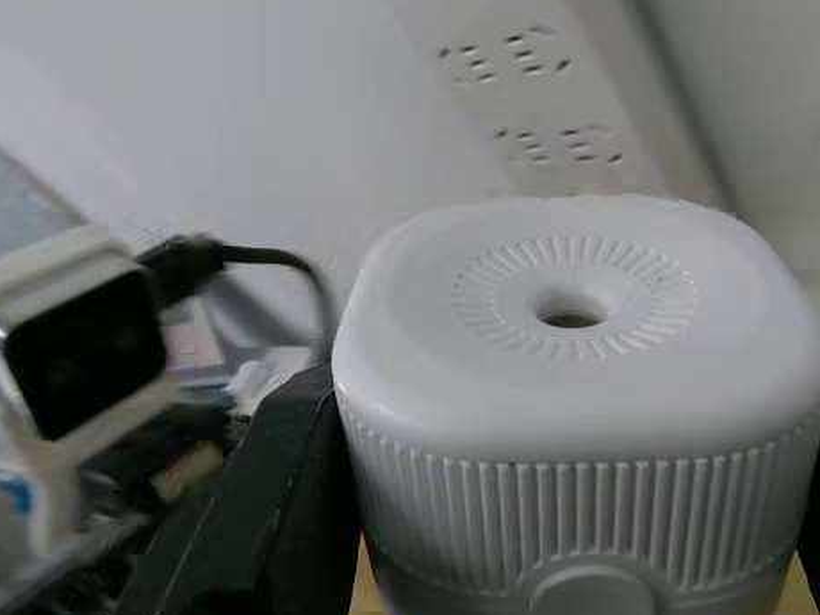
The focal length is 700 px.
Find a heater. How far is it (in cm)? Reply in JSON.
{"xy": [578, 405], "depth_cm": 6.6}
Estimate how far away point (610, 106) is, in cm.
24.1
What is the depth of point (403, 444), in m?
0.07
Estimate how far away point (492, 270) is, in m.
0.09
